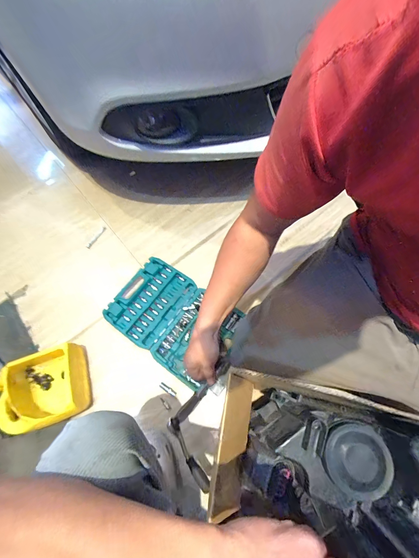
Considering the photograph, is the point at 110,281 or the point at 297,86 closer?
the point at 297,86

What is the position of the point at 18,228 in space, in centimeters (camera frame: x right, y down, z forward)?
(-66.9, -17.5, 86.3)

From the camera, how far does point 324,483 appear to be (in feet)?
1.009

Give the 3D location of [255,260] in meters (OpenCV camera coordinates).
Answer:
(0.081, -0.033, 0.439)

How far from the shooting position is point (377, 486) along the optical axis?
28.8cm

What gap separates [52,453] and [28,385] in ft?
1.823

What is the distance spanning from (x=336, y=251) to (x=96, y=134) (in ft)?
2.128

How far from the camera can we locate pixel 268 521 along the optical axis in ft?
0.675

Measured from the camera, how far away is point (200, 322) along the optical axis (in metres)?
0.462

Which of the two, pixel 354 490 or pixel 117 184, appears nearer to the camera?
pixel 354 490

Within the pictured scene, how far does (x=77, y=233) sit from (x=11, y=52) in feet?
1.603

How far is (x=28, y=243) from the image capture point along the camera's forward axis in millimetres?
851

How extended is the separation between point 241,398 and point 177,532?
23.5 centimetres

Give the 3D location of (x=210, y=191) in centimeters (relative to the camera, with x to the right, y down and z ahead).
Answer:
(0.2, -34.7, 98.3)

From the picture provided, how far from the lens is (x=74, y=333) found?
765mm

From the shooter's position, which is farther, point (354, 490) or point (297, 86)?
point (354, 490)

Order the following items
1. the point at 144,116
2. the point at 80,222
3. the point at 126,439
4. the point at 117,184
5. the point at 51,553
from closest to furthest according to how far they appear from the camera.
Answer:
the point at 51,553 < the point at 126,439 < the point at 144,116 < the point at 80,222 < the point at 117,184

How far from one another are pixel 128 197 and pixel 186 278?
43.8 centimetres

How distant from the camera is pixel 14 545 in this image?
0.589ft

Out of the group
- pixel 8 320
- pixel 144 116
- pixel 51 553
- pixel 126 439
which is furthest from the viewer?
pixel 8 320

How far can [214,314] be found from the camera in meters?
0.460

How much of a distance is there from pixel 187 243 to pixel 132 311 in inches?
11.49

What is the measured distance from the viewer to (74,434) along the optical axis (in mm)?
268
